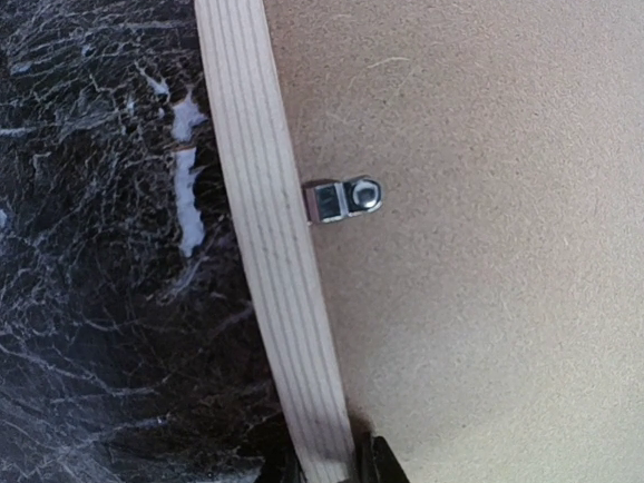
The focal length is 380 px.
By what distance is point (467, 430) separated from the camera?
10.5cm

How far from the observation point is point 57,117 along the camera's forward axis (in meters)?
0.078

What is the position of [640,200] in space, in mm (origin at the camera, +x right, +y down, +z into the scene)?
(125, -17, 114)

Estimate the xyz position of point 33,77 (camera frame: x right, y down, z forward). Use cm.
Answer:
(-7.6, -4.4, 7.5)

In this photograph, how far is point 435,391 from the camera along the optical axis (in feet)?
0.333

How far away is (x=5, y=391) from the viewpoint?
0.080 metres

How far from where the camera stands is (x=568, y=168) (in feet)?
0.346

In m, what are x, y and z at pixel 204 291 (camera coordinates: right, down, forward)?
(-0.029, 0.012, 0.092)

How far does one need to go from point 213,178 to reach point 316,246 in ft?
0.099

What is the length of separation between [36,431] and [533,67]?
0.193m

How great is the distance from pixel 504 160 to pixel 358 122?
45 mm

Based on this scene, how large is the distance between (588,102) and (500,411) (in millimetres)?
110

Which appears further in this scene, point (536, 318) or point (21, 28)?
point (536, 318)

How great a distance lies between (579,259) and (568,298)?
0.014 m

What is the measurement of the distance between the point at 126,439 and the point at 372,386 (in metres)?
0.073

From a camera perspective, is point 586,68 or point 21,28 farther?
point 586,68

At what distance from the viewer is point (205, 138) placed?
0.288ft

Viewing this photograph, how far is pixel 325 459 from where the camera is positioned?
89 mm

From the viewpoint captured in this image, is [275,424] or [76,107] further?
[275,424]

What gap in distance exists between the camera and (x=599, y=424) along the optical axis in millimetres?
120

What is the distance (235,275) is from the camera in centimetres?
9.3
